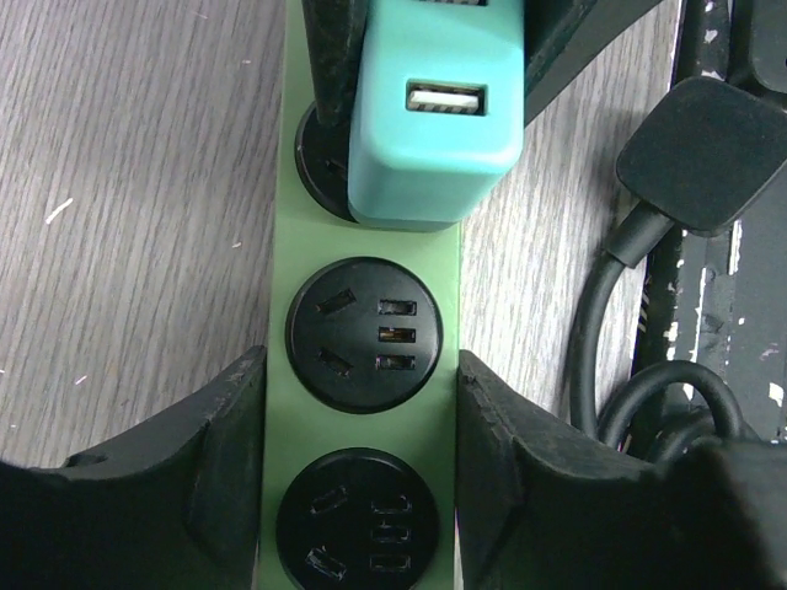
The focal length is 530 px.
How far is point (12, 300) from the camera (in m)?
0.148
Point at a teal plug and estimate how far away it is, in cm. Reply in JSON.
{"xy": [437, 116], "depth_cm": 8.1}
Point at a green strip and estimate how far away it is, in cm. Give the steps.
Position in the image: (310, 429)
Edge pixels: (271, 294), (457, 298)
Span in pixels = sqrt((457 - 271)**2 + (298 - 294)**2) = 186 px
True span ~ 4.4 cm
Depth = focal length * true span / span in pixels = 530 * 4.4 / 186 = 12.5 cm
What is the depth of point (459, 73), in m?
0.081
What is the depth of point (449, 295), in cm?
12.7
